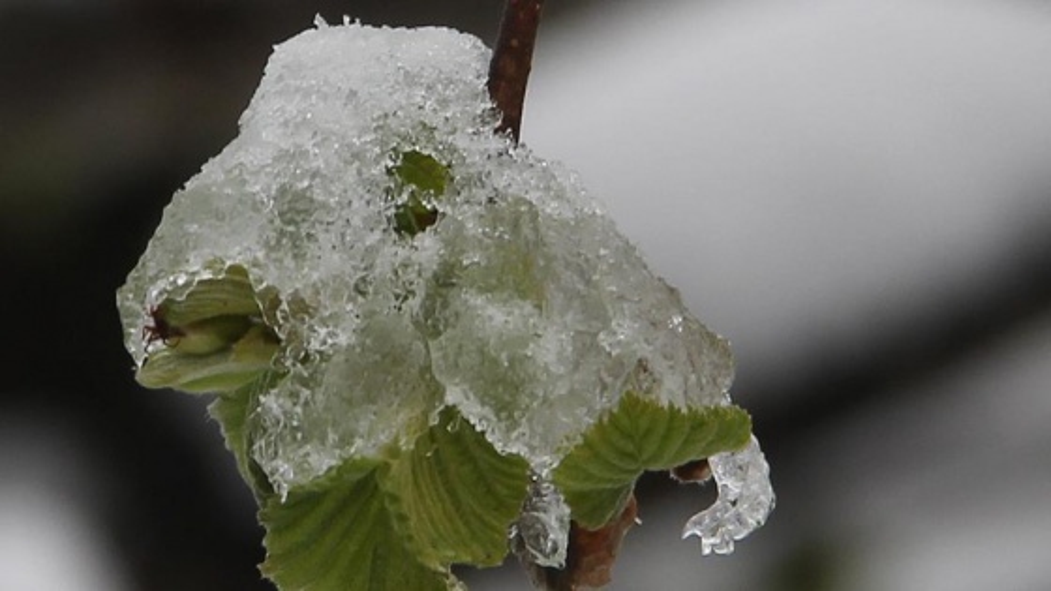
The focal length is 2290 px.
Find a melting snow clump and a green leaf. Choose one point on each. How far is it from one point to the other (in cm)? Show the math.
Melting snow clump: at (428, 287), depth ≈ 18.6 cm
Green leaf: at (640, 451), depth ≈ 18.4 cm
Difference in the image plane ≈ 2.2 cm
Depth difference = 18.6 - 18.4 = 0.2 cm
Straight-line distance = √(difference in the image plane² + depth difference²) = √(2.2² + 0.2²) = 2.2 cm
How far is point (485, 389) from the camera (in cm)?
18.1
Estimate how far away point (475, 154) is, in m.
0.194
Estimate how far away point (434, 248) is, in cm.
18.7
